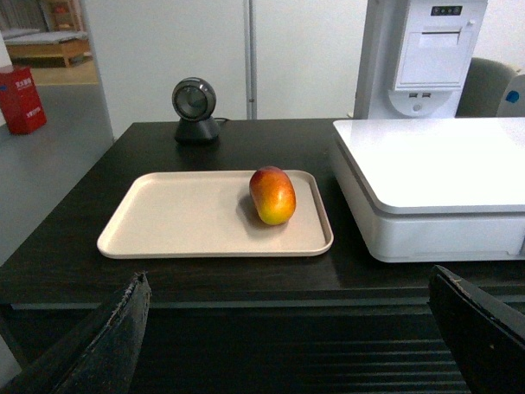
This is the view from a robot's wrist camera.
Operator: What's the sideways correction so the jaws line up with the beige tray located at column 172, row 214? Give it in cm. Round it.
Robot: Left by 13cm
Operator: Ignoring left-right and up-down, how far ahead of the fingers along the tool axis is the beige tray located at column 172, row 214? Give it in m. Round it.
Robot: ~0.36m
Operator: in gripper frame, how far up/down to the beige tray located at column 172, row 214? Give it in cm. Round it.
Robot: Down by 21cm
